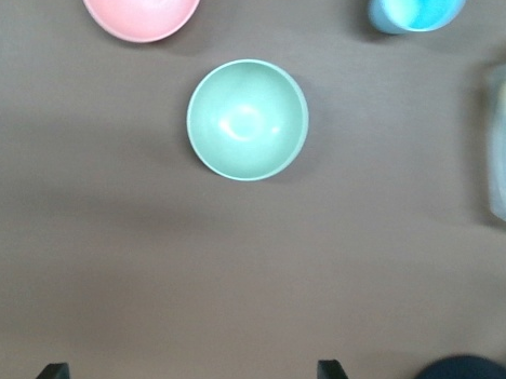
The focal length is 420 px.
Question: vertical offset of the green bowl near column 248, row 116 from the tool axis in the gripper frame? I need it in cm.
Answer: 13.9 cm up.

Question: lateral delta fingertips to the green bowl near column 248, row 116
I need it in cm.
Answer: 4.5 cm to the right.

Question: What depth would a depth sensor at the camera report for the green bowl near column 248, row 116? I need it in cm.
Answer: 51.5 cm.

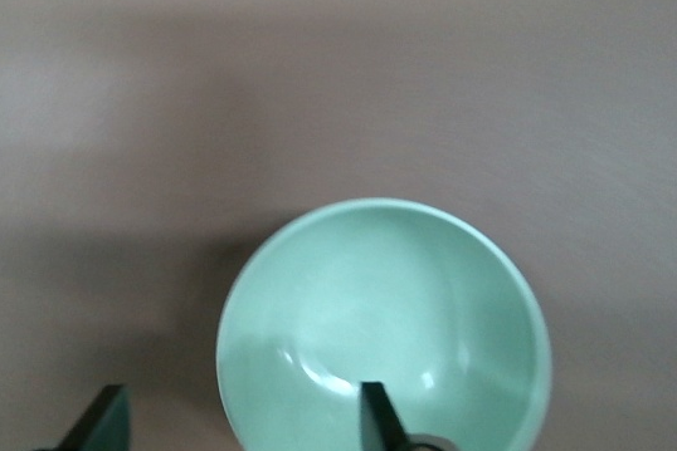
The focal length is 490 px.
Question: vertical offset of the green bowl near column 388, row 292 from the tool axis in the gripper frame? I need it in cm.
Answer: 1.7 cm up.

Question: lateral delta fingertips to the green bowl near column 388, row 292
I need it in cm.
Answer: 6.4 cm to the right.

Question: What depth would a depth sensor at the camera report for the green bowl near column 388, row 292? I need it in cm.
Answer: 23.2 cm.

